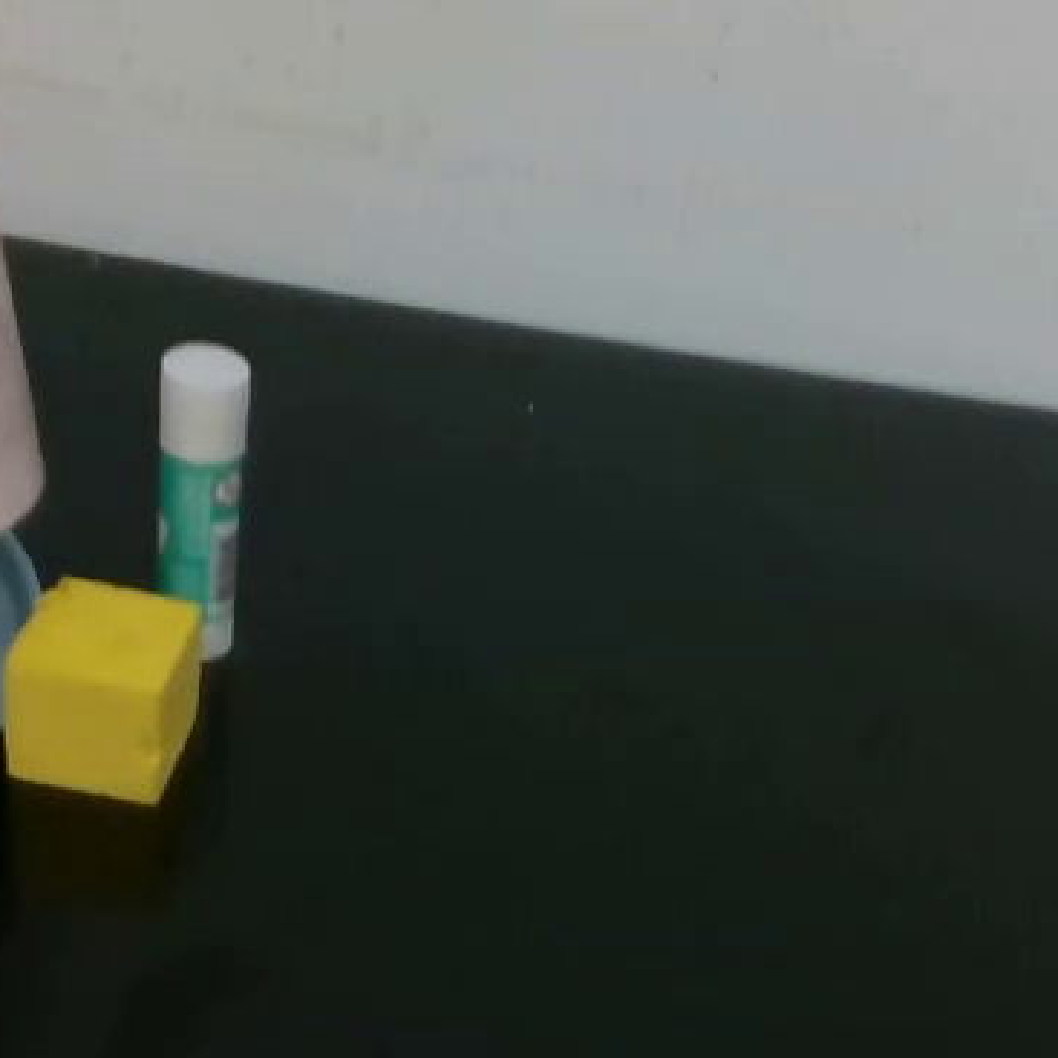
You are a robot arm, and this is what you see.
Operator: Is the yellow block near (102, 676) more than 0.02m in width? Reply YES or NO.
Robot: YES.
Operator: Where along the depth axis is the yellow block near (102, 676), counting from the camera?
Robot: Approx. 14.1in.
